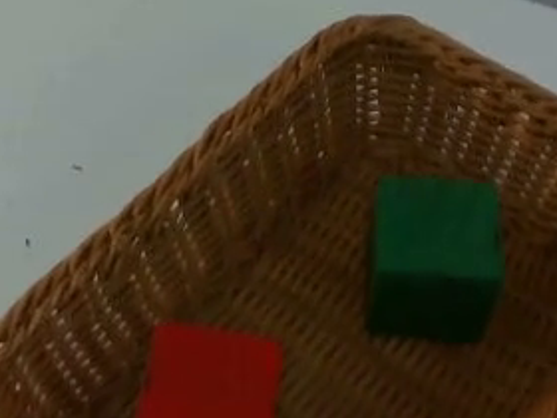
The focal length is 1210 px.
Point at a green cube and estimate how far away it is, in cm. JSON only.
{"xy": [436, 273], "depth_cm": 47.5}
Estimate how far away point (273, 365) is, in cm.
45.1
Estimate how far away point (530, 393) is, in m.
0.50
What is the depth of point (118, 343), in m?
0.50
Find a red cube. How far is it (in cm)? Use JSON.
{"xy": [207, 405], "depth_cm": 44.1}
